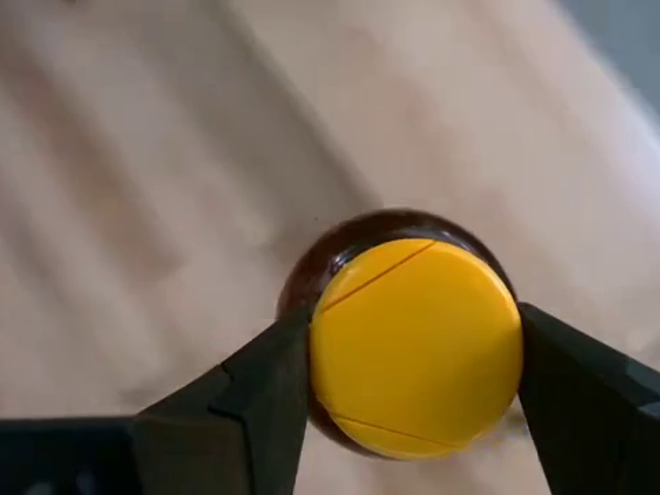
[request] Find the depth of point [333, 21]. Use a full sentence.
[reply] The distance from the camera to point [333, 21] is 296 mm.
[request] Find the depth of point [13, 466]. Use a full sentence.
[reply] The distance from the camera to point [13, 466] is 38 mm.
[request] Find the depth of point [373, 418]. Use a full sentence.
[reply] The distance from the camera to point [373, 418] is 90 mm.
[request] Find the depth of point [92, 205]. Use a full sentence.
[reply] The distance from the camera to point [92, 205] is 315 mm.
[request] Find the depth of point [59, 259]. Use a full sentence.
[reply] The distance from the camera to point [59, 259] is 307 mm.
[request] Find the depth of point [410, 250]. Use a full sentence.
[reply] The distance from the camera to point [410, 250] is 89 mm.
